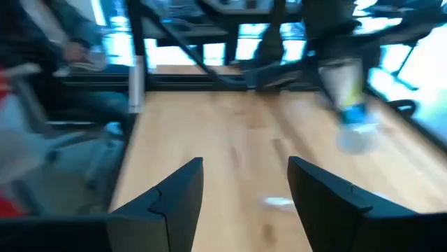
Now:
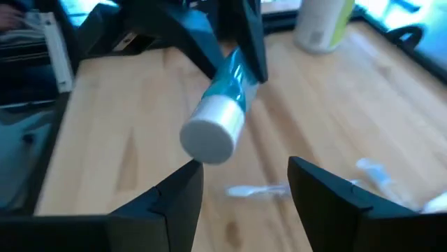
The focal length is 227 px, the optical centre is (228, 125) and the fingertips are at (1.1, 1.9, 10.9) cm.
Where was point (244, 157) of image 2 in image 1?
[274, 176]
